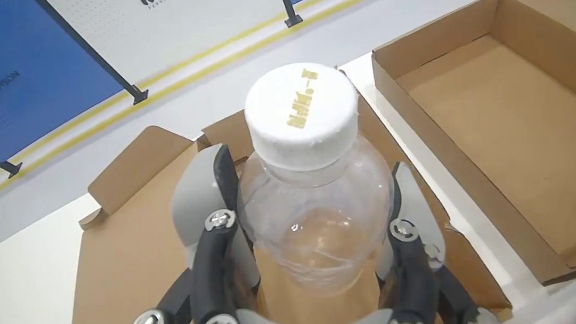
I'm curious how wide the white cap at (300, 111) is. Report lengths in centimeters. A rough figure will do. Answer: That'd be about 3cm.
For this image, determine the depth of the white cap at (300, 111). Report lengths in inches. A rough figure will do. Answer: The camera is 3in from the white cap at (300, 111).
